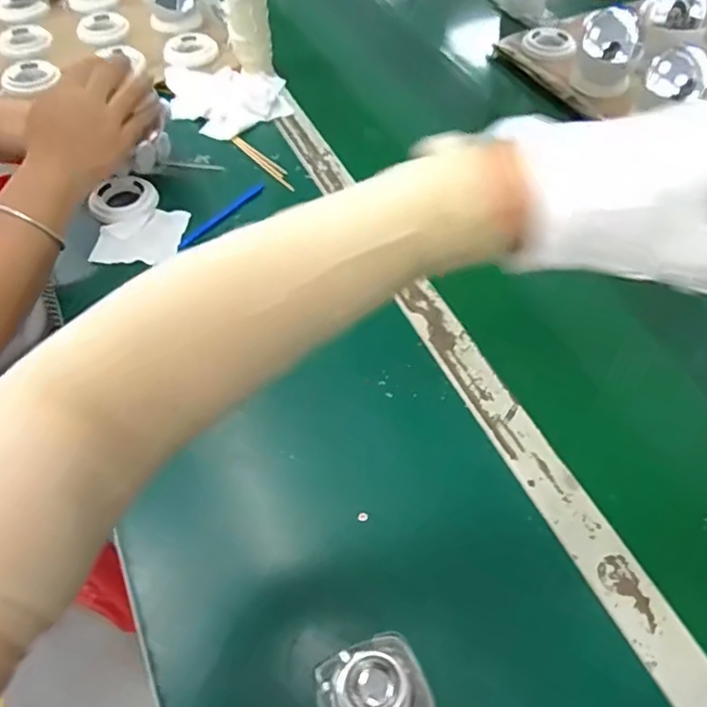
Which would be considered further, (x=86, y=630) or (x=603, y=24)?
(x=86, y=630)

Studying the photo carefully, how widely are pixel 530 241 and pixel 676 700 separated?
317 mm

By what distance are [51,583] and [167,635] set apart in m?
0.673

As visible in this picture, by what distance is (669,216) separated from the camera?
220 millimetres

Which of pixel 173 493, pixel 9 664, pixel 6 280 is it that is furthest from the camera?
pixel 173 493

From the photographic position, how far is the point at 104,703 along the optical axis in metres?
1.017

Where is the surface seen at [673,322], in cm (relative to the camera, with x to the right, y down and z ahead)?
(49.7, -4.1, 90.8)

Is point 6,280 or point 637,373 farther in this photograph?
point 637,373

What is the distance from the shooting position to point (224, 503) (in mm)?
812

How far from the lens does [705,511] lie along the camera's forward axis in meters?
0.852

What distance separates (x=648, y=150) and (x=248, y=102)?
25.83 inches

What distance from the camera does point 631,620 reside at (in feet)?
1.208

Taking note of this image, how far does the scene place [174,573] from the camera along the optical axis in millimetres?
783

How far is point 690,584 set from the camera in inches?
32.94

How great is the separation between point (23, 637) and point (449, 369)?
0.394 metres

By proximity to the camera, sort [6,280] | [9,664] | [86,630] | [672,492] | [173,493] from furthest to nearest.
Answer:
1. [86,630]
2. [672,492]
3. [173,493]
4. [6,280]
5. [9,664]

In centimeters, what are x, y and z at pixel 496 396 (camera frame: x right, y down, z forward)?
(12.4, 4.1, 49.7)

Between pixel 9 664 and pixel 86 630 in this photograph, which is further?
pixel 86 630

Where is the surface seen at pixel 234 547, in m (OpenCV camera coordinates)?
(-0.178, 0.293, 0.823)

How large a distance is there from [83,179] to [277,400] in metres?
0.365

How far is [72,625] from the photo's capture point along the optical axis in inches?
39.22

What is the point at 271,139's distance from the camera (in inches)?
30.75

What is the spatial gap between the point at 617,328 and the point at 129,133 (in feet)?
2.498
